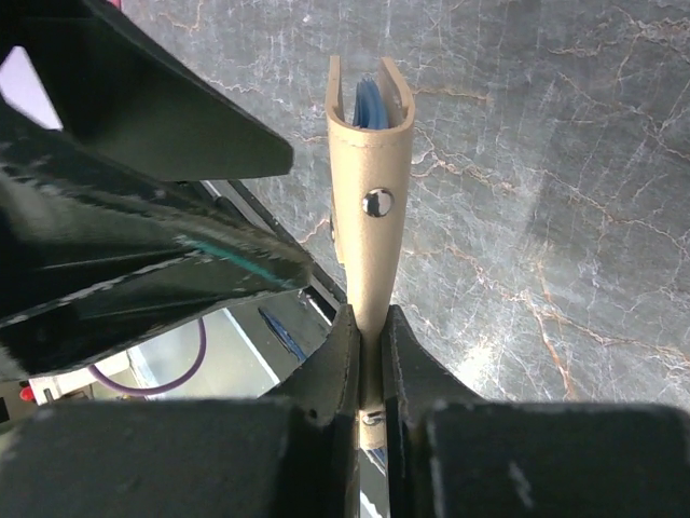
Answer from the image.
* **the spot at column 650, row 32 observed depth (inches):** 6.6
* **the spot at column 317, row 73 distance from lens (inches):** 12.8
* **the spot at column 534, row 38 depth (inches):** 8.0
